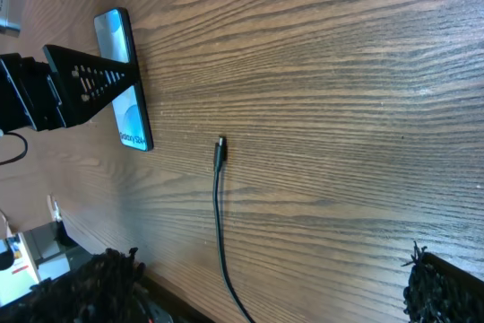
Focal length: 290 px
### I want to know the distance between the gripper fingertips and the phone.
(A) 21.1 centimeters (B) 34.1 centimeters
(B) 34.1 centimeters

